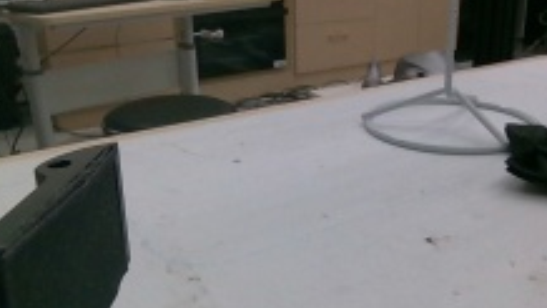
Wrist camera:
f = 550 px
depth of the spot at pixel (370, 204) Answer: Roughly 30.6 centimetres.
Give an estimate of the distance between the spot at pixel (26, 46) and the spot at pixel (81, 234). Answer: Roughly 175.4 centimetres.
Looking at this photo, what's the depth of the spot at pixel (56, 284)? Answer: Roughly 7.4 centimetres.
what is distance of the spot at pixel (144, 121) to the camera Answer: Roughly 122.8 centimetres.
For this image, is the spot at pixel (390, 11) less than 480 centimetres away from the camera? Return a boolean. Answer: True
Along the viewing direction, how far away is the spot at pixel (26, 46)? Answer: Roughly 165.0 centimetres.
